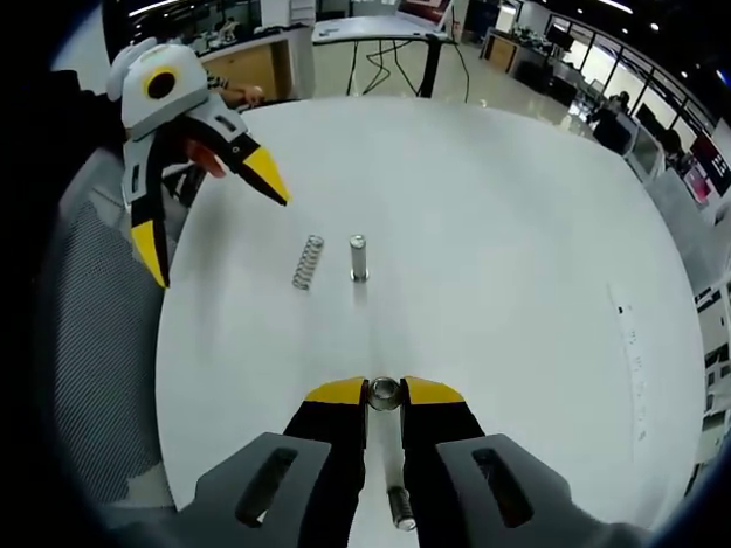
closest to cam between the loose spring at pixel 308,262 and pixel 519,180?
The loose spring at pixel 308,262
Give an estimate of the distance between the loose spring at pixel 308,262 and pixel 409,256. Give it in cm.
9.8 centimetres
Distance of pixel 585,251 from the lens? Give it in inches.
9.8 inches
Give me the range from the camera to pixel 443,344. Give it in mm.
199 millimetres
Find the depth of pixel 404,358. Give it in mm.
194 millimetres
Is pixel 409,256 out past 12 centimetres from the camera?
Yes
